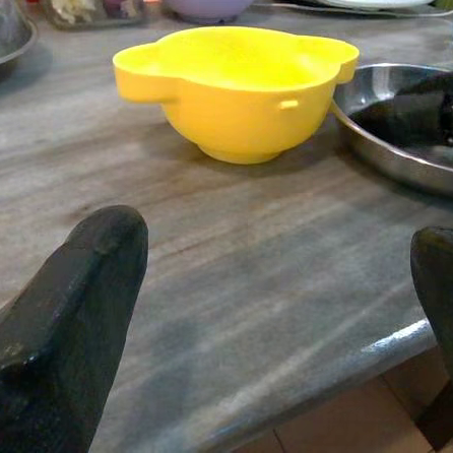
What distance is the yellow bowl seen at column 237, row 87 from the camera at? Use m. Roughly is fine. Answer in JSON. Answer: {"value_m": 0.19}
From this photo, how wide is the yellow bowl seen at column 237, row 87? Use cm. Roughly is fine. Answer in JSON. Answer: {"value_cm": 11}
